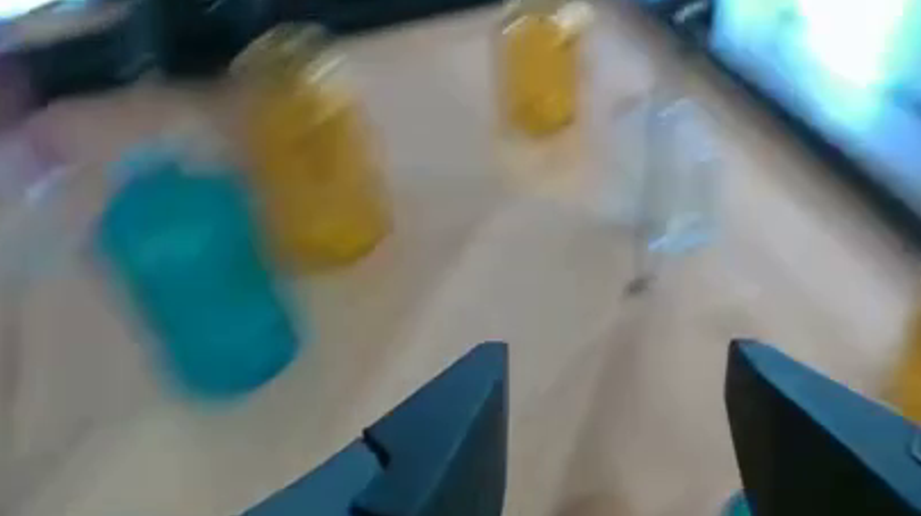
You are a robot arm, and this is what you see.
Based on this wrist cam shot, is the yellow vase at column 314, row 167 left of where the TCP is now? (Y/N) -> Y
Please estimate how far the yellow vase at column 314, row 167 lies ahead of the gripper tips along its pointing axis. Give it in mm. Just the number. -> 238
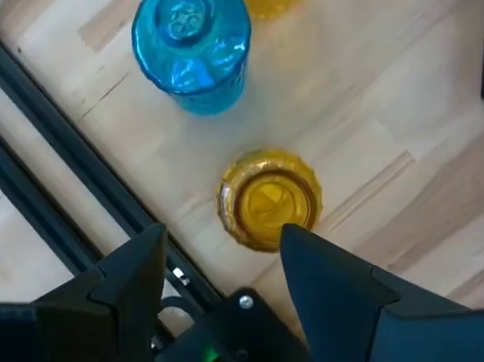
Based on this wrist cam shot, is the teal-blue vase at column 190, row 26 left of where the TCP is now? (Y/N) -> Y
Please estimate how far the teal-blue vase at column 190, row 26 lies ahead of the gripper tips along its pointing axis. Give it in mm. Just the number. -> 77
